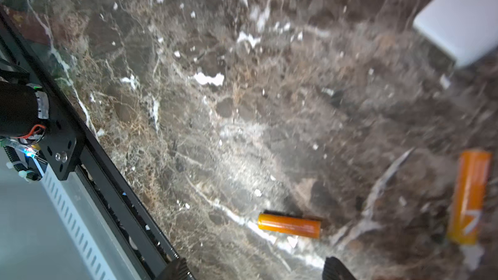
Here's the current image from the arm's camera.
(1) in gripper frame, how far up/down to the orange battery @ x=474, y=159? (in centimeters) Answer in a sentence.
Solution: The gripper should go 4.0 cm up.
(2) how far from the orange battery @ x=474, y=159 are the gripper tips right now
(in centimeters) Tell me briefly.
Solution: Around 11.5 cm, I'd say.
